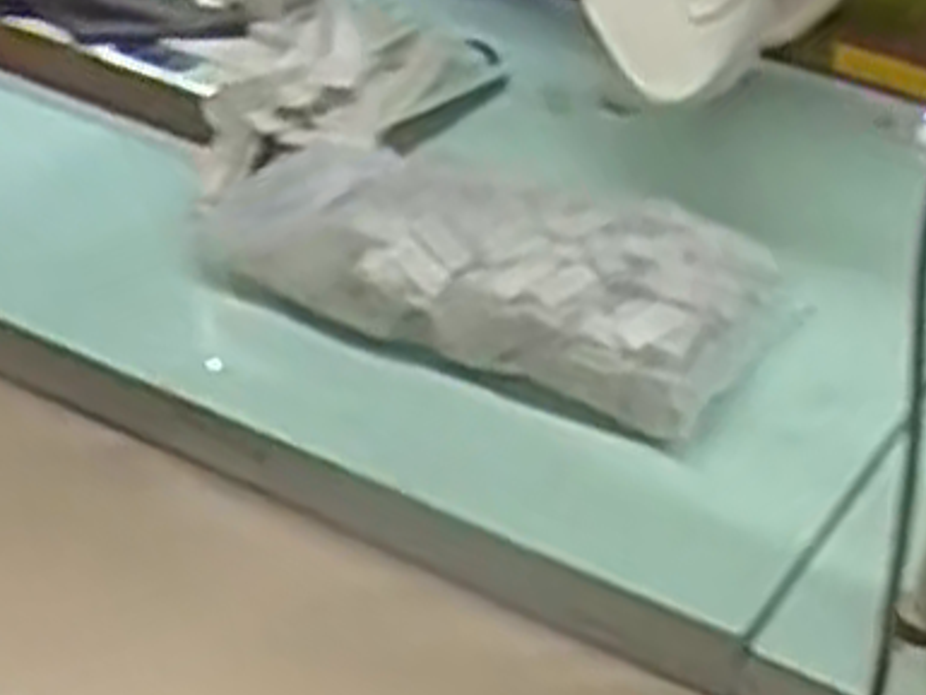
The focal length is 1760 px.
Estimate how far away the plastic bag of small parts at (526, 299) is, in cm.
86.6
